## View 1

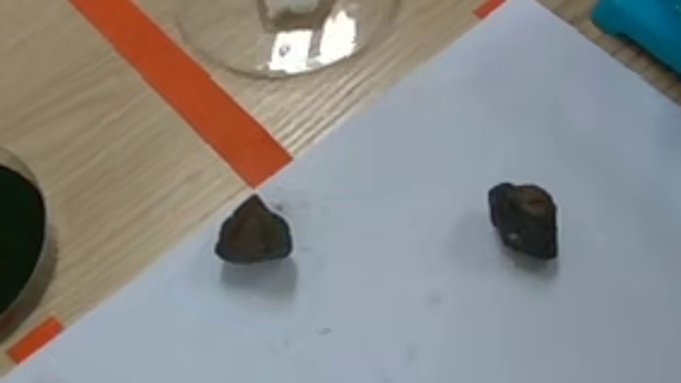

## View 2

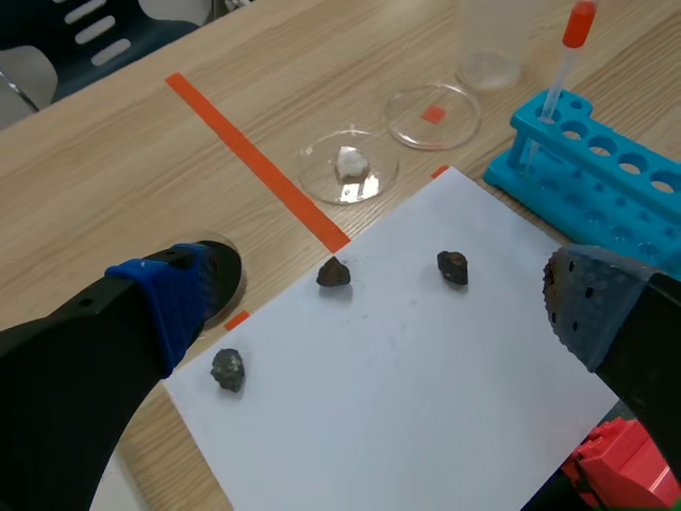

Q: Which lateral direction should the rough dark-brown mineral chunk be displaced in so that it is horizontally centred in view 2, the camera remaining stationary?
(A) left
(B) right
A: (A)
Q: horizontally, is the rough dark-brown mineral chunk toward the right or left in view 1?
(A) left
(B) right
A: (B)
